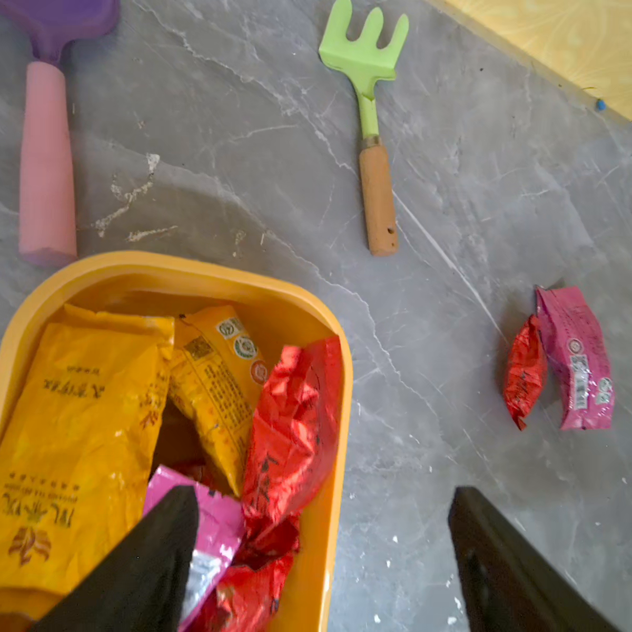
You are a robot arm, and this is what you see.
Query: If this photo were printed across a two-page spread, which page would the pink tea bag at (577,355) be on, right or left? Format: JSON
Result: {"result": "right"}
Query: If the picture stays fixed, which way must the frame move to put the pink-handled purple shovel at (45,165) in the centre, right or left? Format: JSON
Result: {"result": "left"}
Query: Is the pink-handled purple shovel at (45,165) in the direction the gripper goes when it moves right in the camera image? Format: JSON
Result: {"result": "no"}
